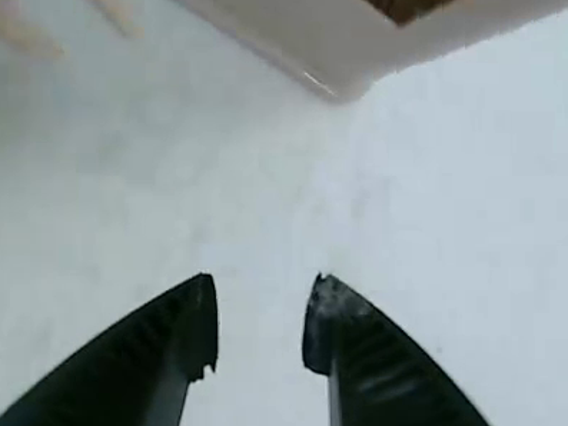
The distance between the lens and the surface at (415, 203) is 28 centimeters.
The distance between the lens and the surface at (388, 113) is 28 centimeters.
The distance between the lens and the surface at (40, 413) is 9 centimeters.
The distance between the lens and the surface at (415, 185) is 29 centimeters.
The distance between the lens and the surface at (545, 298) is 32 centimeters.
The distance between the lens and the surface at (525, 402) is 30 centimeters.
